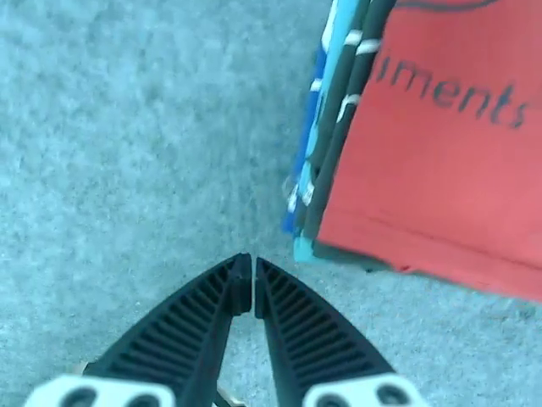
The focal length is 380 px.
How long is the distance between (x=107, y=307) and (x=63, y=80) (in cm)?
14.6

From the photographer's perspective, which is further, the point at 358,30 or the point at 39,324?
the point at 39,324

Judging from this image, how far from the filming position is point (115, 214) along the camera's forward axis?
24.2cm

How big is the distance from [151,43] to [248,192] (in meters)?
0.103

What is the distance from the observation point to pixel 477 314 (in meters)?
0.283

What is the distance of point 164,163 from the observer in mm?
236

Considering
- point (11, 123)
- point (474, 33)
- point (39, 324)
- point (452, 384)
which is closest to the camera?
point (474, 33)

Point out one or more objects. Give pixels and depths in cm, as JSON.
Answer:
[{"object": "red shirt", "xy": [441, 144], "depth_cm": 17.9}]

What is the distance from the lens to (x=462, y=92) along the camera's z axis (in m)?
0.175

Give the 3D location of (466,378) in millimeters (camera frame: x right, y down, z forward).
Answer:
(145, 136, 297)

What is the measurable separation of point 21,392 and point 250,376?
163 mm

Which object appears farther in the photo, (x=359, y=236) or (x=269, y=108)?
(x=269, y=108)

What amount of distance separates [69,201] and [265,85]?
0.140 m

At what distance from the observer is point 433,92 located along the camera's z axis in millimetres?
176

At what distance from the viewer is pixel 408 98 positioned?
176 millimetres

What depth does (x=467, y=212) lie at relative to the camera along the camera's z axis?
183mm

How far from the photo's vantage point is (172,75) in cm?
22.3

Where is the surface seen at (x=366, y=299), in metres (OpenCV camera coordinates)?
(0.062, 0.068, 0.272)
